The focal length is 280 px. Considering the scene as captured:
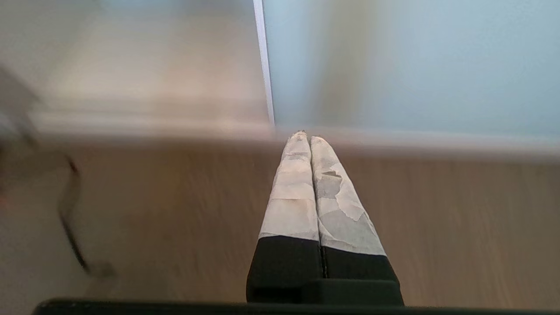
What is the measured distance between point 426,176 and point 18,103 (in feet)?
4.141

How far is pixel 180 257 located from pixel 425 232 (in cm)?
68.9

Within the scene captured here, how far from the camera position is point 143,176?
2.871ft

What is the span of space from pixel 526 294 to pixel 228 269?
30.97 inches

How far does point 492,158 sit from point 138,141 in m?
1.120

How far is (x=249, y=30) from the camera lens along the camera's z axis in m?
1.046

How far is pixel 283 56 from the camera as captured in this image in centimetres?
58.5

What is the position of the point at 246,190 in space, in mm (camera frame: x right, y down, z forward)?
(-109, 100, 853)

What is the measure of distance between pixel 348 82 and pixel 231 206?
47.4 cm

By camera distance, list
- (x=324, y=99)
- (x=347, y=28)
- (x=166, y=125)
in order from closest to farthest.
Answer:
(x=347, y=28), (x=324, y=99), (x=166, y=125)

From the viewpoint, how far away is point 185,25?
107.1 cm

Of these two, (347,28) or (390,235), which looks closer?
(347,28)

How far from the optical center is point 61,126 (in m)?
0.889

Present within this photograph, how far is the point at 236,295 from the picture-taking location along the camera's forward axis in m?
0.721

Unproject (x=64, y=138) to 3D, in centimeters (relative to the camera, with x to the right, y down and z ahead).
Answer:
(-73.0, -6.4, 93.5)

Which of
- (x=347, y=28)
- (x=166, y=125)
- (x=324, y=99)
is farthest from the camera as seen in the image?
(x=166, y=125)

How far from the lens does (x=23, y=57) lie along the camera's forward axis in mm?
837

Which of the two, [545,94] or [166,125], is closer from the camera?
[545,94]

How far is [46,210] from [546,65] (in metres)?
1.302

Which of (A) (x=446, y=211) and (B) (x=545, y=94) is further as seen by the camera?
(A) (x=446, y=211)

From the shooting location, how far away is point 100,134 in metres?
0.902

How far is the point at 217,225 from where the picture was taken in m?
0.805

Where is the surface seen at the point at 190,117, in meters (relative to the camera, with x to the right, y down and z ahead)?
(-0.288, -0.128, 0.889)
